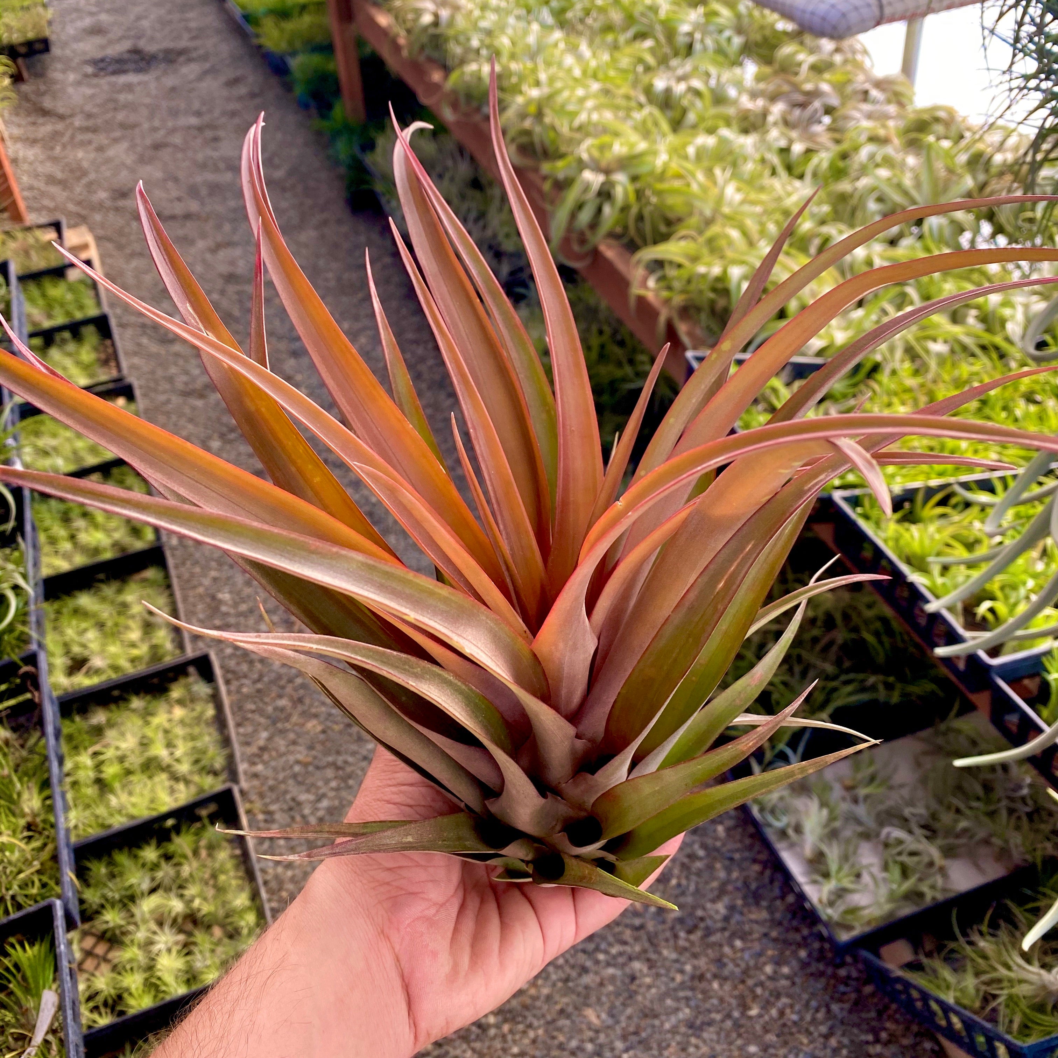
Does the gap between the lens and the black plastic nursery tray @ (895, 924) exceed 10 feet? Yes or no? No
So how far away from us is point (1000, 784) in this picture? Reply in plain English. Somewhere near 6.2 feet.
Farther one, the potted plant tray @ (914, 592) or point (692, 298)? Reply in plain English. Looks like point (692, 298).
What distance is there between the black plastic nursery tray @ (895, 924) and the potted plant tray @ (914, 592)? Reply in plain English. Just about 1.6 feet.
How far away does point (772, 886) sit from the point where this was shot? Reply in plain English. Point (772, 886) sits about 6.6 feet away.
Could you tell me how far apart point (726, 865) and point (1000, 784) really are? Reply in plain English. About 1.4 feet.
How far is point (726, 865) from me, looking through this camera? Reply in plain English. It's about 6.7 feet away.
